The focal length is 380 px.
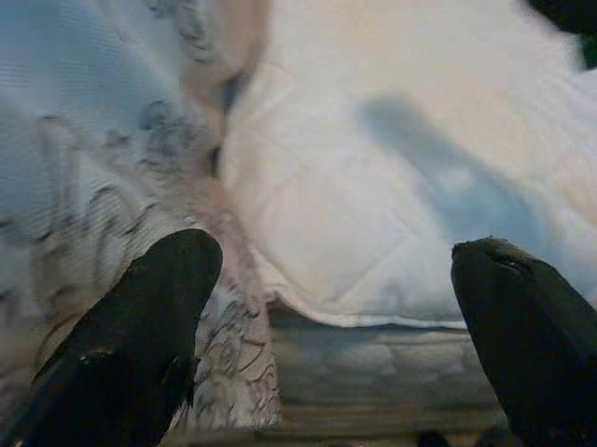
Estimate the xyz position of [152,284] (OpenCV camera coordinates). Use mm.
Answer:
(-28, 11, 73)

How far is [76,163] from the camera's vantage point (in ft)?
0.453

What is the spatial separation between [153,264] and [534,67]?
1.614 feet

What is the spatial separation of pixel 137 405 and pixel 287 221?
26.4 cm

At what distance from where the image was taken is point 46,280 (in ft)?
0.362

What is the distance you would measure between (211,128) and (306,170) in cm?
9.1

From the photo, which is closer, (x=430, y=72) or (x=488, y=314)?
(x=488, y=314)

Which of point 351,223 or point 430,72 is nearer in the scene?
point 351,223

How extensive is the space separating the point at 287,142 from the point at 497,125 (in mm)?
208

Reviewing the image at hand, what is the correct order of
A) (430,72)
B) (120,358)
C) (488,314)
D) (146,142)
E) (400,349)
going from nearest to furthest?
1. (120,358)
2. (488,314)
3. (146,142)
4. (400,349)
5. (430,72)

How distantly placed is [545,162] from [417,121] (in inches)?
4.82

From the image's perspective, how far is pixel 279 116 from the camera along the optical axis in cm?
38.9

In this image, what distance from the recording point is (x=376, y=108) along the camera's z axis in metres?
0.386

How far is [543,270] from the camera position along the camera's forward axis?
76mm

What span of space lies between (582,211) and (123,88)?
36.7cm

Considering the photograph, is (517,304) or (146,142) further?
(146,142)

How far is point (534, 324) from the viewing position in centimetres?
6.9

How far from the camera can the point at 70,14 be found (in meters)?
0.156

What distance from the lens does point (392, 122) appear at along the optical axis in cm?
37.5

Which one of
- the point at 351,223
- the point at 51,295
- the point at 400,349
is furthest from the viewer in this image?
the point at 400,349

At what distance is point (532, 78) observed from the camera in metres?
0.417

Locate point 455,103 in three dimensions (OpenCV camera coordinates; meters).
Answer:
(0.160, -0.125, 0.393)

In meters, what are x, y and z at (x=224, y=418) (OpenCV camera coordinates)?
(-0.043, 0.109, 0.215)
